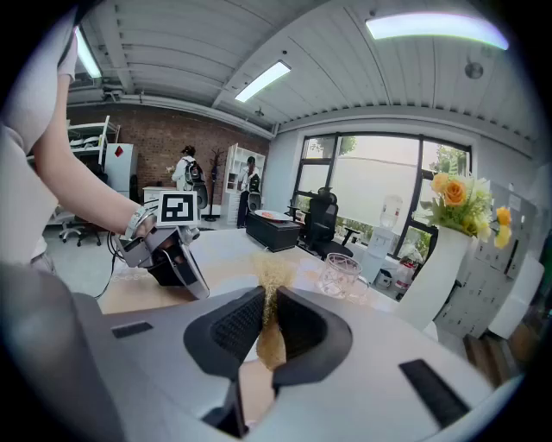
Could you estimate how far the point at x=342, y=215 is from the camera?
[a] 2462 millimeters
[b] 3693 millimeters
a
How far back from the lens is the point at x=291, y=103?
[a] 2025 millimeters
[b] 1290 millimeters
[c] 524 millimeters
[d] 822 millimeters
a
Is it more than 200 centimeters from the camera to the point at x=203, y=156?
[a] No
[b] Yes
b
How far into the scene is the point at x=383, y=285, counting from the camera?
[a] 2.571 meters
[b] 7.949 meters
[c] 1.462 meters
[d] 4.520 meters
c
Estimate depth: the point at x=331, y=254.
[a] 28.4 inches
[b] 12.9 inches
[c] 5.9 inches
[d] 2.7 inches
b
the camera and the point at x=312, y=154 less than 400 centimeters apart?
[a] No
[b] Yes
b
